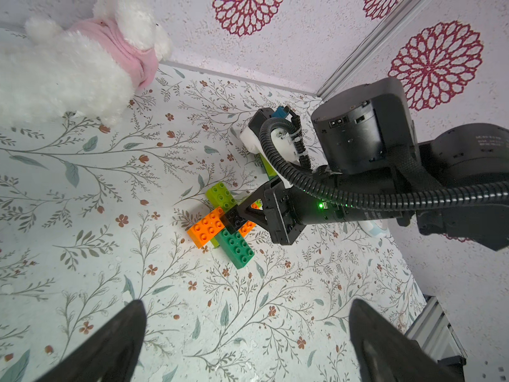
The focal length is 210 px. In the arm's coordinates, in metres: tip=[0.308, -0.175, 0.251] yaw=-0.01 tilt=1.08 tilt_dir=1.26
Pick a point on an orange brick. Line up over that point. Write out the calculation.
Orange brick: pixel (209, 226)
Where the gripper would land: (159, 318)
Error right in the picture ~ 0.045 m
Error up in the picture ~ 0.117 m
Picture right, in the arm's axes = (cos(yaw), sin(yaw)) = (cos(-0.01), sin(-0.01)) = (1.000, -0.010)
Picture up, in the arm's axes = (-sin(yaw), cos(yaw)) = (0.010, 1.000)
Move = error right * picture right + error up * picture up = 0.045 * (1.000, -0.010) + 0.117 * (0.010, 1.000) = (0.046, 0.117) m
New position = tip + move = (0.308, -0.175) + (0.046, 0.117) = (0.354, -0.058) m
Distance to move = sqrt(0.046**2 + 0.117**2) = 0.126 m
Lined up to begin with (within 0.02 m)? 0.126 >= 0.02, so no
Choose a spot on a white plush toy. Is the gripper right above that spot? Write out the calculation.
White plush toy: pixel (84, 68)
Where the gripper would land: (159, 318)
Error right in the picture ~ -0.157 m
Error up in the picture ~ 0.250 m
Picture right, in the arm's axes = (cos(yaw), sin(yaw)) = (cos(-0.01), sin(-0.01)) = (1.000, -0.010)
Picture up, in the arm's axes = (-sin(yaw), cos(yaw)) = (0.010, 1.000)
Move = error right * picture right + error up * picture up = -0.157 * (1.000, -0.010) + 0.250 * (0.010, 1.000) = (-0.154, 0.252) m
New position = tip + move = (0.308, -0.175) + (-0.154, 0.252) = (0.154, 0.077) m
Distance to move = sqrt((-0.154)**2 + 0.252**2) = 0.295 m
Lined up (within 0.02 m)? 0.295 >= 0.02, so no
